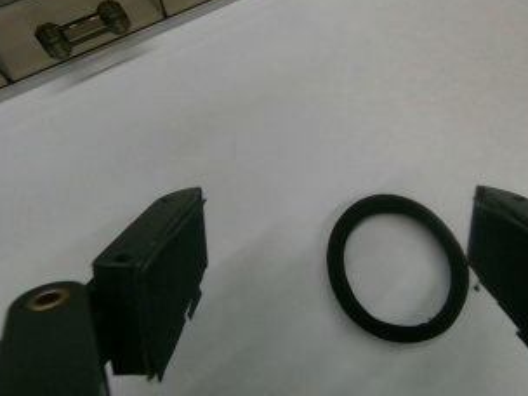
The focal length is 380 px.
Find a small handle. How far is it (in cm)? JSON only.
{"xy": [56, 37], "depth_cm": 14.6}
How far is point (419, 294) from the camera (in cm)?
12.4
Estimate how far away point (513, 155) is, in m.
0.151
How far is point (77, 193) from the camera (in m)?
0.136
